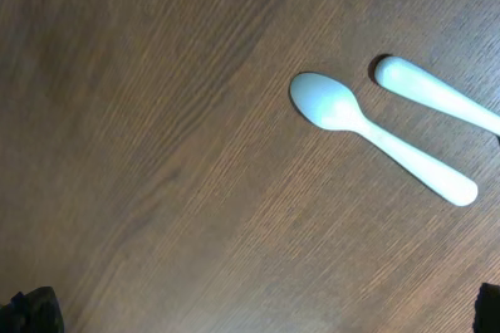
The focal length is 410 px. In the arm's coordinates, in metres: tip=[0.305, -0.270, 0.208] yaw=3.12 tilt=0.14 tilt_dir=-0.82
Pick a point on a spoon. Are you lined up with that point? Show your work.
Spoon: at (324, 98)
Where the gripper would land: (288, 113)
Gap right in the picture ~ 0.025 m
Gap up in the picture ~ 0.014 m
Picture right, in the arm's axes = (cos(yaw), sin(yaw)) = (cos(3.12), sin(3.12)) = (-1.000, 0.022)
Picture up, in the arm's axes = (-sin(yaw), cos(yaw)) = (-0.022, -1.000)
Move = gap right * picture right + gap up * picture up = 0.025 * (-1.000, 0.022) + 0.014 * (-0.022, -1.000) = (-0.025, -0.013) m
Goal = tip + move = (0.305, -0.270) + (-0.025, -0.013) = (0.280, -0.283) m
Length of the move = sqrt((-0.025)**2 + (-0.013)**2) = 0.028 m
Lined up (within 0.02 m)? 0.028 >= 0.02, so no
